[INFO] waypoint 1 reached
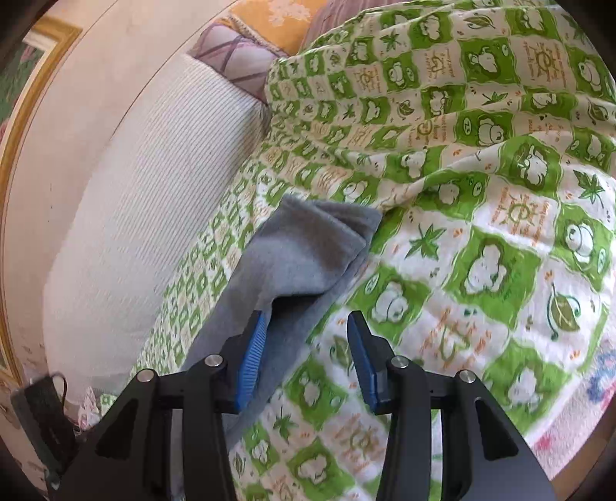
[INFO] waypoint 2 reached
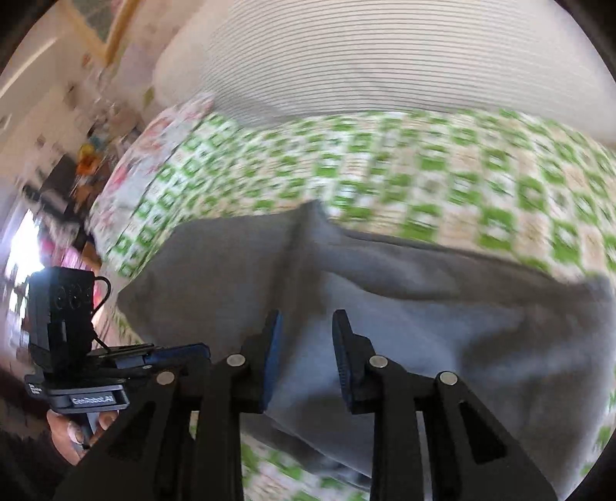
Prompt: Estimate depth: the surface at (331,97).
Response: 15.9 in

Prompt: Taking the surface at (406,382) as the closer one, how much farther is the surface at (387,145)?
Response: 8.8 in

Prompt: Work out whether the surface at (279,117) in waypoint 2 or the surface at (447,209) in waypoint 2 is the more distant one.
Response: the surface at (279,117) in waypoint 2

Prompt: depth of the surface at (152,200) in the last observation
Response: 17.2 in

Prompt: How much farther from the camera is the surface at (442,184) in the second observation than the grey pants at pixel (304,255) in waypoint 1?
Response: 1.4 in

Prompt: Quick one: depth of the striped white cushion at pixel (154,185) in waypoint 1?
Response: 18.7 in

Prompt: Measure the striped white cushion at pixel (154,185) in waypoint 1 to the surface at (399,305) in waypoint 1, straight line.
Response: 23.0 in

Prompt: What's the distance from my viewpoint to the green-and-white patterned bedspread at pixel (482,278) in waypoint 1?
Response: 3.5 in

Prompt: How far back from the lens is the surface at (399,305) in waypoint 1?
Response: 4.6 in

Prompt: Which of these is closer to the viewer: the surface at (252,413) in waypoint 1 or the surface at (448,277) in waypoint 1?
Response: the surface at (448,277) in waypoint 1

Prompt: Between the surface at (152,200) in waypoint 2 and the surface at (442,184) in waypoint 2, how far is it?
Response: 21.1 in

